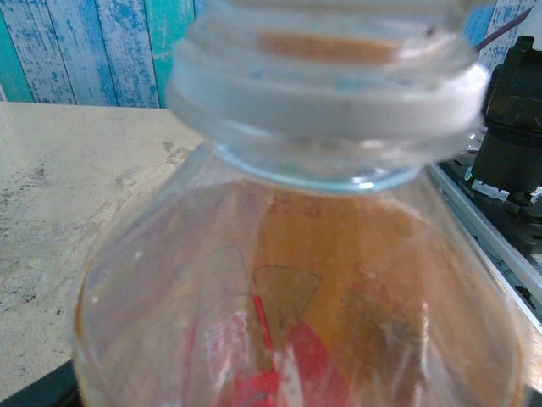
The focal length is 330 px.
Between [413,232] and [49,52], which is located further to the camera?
[49,52]

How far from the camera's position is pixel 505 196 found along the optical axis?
1.087 feet

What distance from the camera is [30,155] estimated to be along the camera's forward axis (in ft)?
1.284

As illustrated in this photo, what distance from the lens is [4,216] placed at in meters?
0.288

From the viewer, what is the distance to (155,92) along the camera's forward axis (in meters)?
0.609

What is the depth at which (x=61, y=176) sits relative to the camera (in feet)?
1.154

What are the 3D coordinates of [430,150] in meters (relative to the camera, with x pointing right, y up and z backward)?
(0.200, 0.067, -0.415)

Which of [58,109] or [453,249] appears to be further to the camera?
[58,109]

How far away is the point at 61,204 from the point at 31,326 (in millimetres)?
143

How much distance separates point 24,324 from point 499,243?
36.6cm

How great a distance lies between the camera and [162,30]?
552 mm

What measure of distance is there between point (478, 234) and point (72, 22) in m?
0.674

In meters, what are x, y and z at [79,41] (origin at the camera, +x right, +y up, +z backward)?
(-0.334, 0.281, -0.565)

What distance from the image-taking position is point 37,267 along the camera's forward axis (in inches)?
9.40

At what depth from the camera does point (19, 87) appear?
0.614 meters

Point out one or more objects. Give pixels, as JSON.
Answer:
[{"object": "red label", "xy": [318, 366]}]

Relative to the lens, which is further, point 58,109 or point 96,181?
point 58,109

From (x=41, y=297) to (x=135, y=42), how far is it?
0.492m
